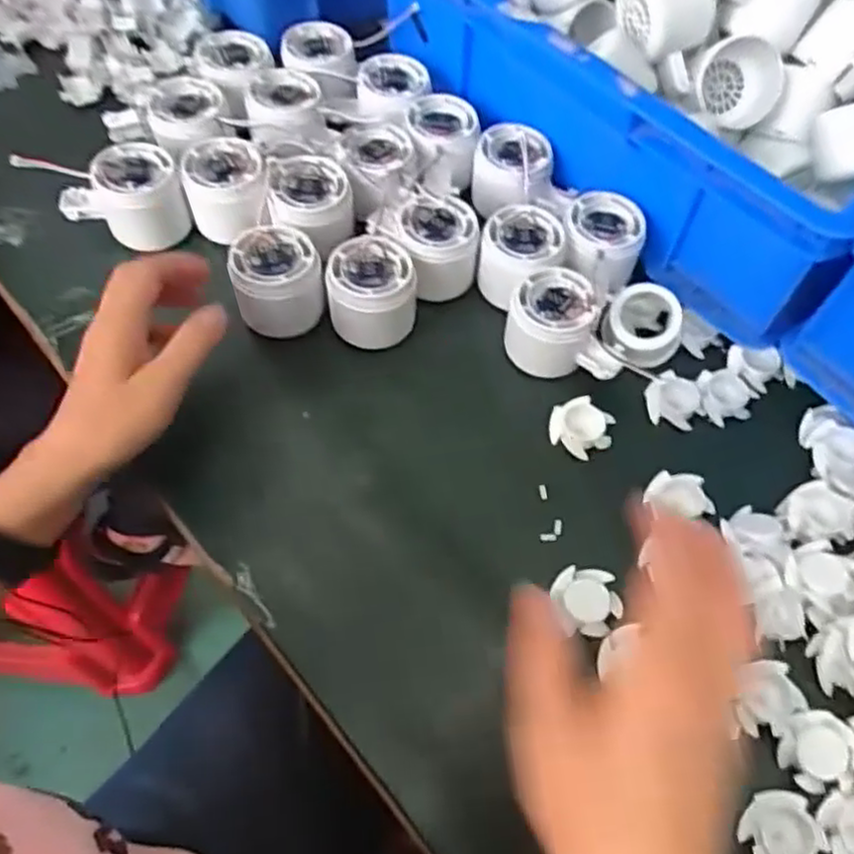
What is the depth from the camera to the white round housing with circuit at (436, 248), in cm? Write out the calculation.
Opposite edges: (434, 195), (434, 304)
Real size across the view ≈ 7.7 cm
Size in pixels = 304 − 195 = 109 px
Focal length ≈ 720 px
Depth = focal length × real size ÷ size in pixels = 720 × 7.7 ÷ 109 = 50.9 cm
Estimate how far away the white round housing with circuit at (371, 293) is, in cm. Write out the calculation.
Opposite edges: (371, 234), (371, 352)
Real size across the view ≈ 8.0 cm
Size in pixels = 352 − 234 = 118 px
Depth = focal length × real size ÷ size in pixels = 720 × 8.0 ÷ 118 = 48.8 cm
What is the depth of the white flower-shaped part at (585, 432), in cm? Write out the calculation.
Opposite edges: (548, 424), (613, 424)
Real size across the view ≈ 4.4 cm
Size in pixels = 613 − 548 = 65 px
Depth = focal length × real size ÷ size in pixels = 720 × 4.4 ÷ 65 = 48.7 cm
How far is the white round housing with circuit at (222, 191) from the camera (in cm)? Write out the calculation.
Opposite edges: (222, 136), (222, 247)
Real size across the view ≈ 8.0 cm
Size in pixels = 247 − 136 = 111 px
Depth = focal length × real size ÷ size in pixels = 720 × 8.0 ÷ 111 = 51.9 cm
